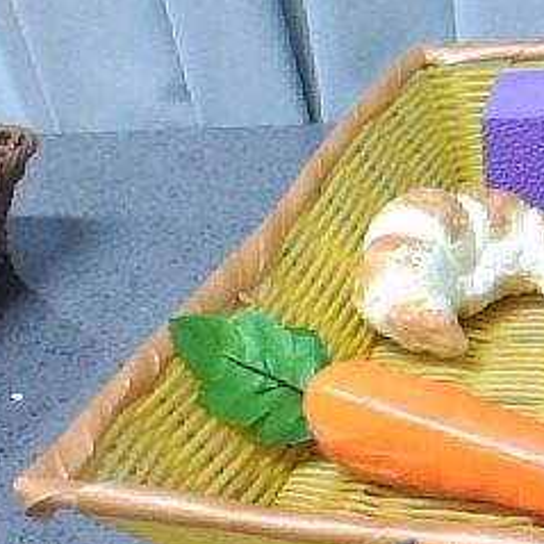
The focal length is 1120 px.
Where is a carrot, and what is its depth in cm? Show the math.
Position in the image: (413, 431)
Edge pixels: (477, 499), (504, 407)
Apparent size = √((504 − 477)² + (499 − 407)²) = 96 px
Real size ≈ 3.2 cm
Depth = focal length × real size / apparent size = 1120 × 3.2 / 96 = 37.3 cm
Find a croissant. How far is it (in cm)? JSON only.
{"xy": [444, 253], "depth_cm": 46.7}
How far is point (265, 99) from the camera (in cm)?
76.6
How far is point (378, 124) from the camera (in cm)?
55.3
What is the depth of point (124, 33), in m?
0.768
